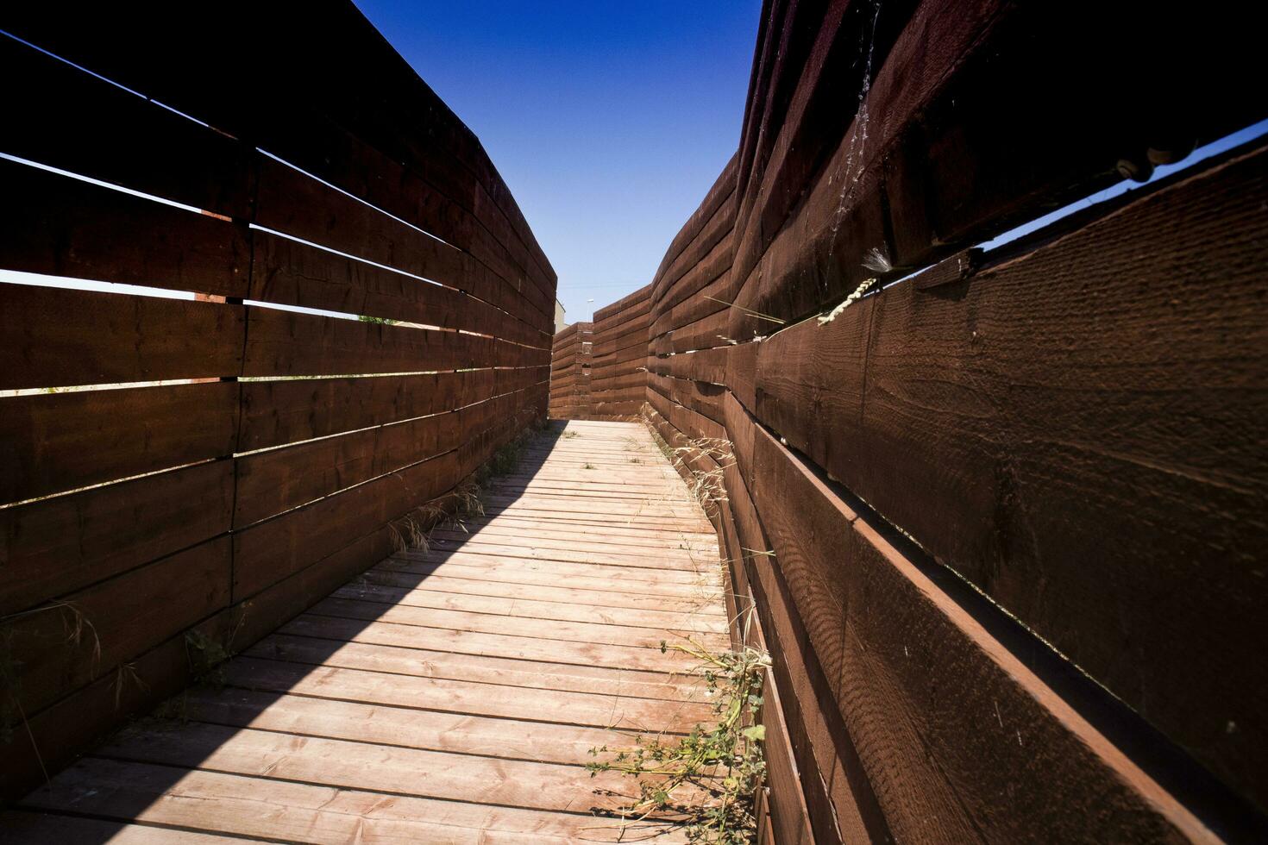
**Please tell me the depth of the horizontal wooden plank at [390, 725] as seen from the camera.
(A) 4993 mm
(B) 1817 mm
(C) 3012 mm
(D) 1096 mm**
(B) 1817 mm

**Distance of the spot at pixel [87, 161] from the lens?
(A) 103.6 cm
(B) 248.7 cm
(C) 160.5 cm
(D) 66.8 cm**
(C) 160.5 cm

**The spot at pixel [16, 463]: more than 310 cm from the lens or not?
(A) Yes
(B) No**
(B) No

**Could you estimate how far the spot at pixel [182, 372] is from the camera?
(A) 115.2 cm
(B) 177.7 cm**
(B) 177.7 cm

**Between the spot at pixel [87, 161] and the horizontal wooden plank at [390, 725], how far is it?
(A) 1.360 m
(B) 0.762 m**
(A) 1.360 m

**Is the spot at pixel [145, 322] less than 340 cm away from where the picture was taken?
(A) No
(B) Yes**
(B) Yes

